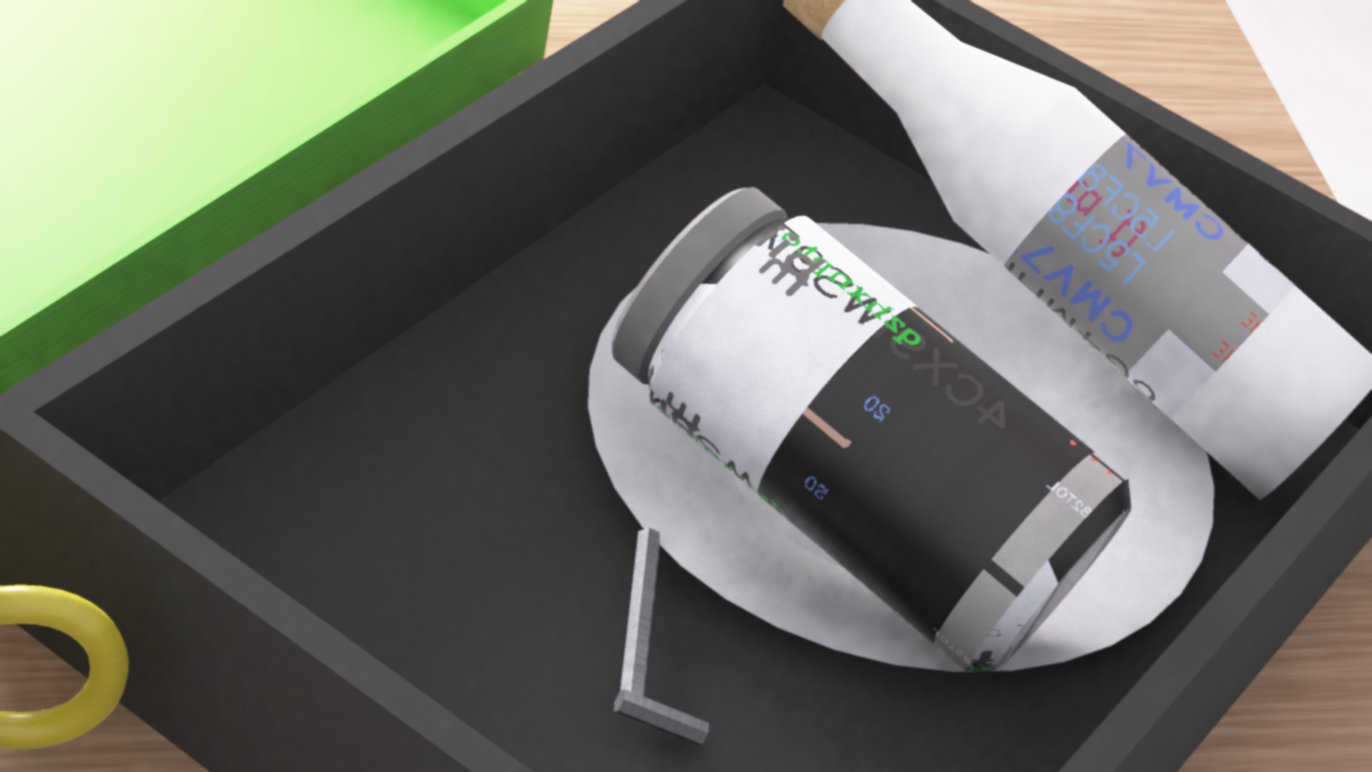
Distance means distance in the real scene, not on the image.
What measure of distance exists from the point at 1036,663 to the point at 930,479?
0.277 feet

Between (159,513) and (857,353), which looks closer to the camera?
(159,513)

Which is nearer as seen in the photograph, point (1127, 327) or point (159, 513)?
point (159, 513)

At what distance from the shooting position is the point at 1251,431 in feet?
2.814

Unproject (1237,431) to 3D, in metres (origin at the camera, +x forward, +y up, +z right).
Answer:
(0.861, -0.015, 0.179)

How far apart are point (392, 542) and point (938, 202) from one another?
0.918 ft

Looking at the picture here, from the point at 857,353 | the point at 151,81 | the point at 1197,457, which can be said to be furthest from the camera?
the point at 151,81

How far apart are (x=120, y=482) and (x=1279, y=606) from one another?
1.132ft

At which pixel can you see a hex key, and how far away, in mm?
(639, 651), 776 mm

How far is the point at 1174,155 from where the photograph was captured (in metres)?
0.928

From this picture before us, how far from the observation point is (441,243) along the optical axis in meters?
0.876

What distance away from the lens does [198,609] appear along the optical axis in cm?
70.6

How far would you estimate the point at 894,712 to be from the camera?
31.50 inches

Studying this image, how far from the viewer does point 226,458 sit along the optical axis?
83.0 centimetres

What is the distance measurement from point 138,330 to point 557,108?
19.1 cm

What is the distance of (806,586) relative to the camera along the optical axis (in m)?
0.817

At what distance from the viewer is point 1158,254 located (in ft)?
2.817

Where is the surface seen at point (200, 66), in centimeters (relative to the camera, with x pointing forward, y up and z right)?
(97.4, 11.8, -17.8)
